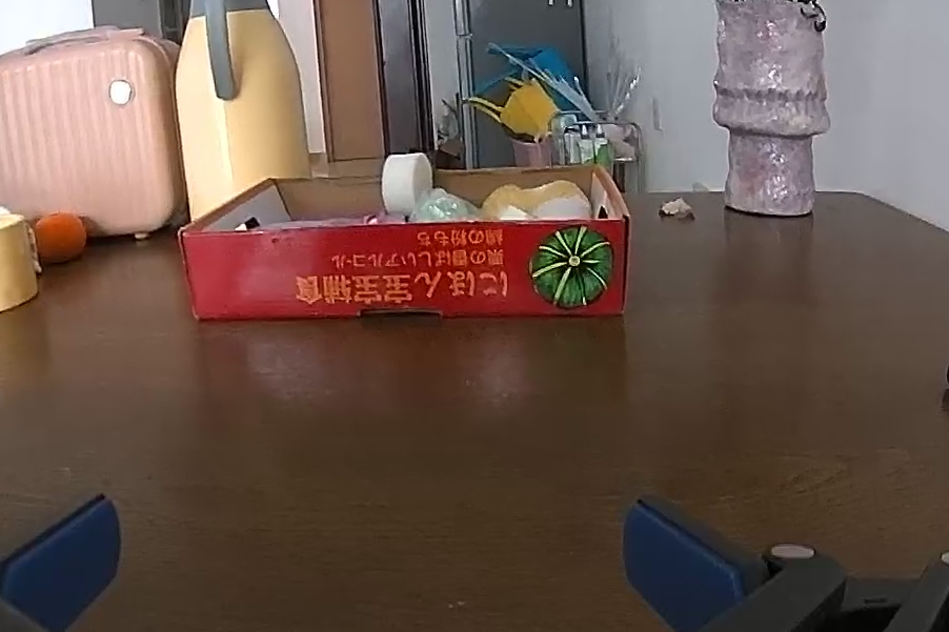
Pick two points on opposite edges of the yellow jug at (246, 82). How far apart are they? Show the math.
Real span ≈ 13.1 cm
Edge pixels: (177, 90), (299, 77)
Apparent span = √((299 - 177)² + (90 - 77)²) = 123 px
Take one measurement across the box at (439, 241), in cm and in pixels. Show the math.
Real span ≈ 32.1 cm
Edge pixels: (181, 244), (627, 240)
Apparent span = √((627 - 181)² + (244 - 240)²) = 446 px
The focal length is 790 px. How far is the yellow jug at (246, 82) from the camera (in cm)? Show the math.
Distance from the camera = focal length × real span / apparent span = 790 × 13.1 / 123 = 84.1 cm
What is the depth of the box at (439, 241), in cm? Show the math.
Distance from the camera = focal length × real span / apparent span = 790 × 32.1 / 446 = 56.9 cm
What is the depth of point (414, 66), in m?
4.830
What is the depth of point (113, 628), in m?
0.269
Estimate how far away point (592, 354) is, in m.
0.474
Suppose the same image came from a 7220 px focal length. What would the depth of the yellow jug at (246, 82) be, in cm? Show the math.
Distance from the camera = focal length × real span / apparent span = 7220 × 13.1 / 123 = 769.0 cm
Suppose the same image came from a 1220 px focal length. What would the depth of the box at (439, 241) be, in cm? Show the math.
Distance from the camera = focal length × real span / apparent span = 1220 × 32.1 / 446 = 87.8 cm
